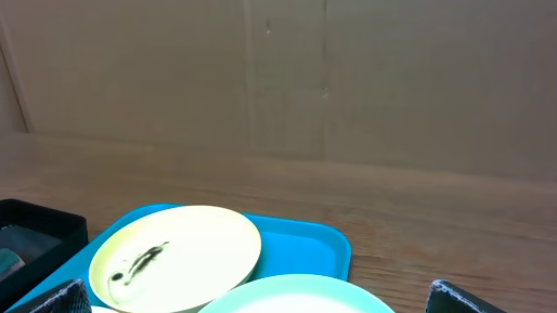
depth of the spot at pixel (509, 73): 52 cm
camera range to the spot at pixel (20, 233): 45 cm
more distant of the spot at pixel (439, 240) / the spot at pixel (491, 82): The spot at pixel (491, 82)
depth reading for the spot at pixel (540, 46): 50 cm
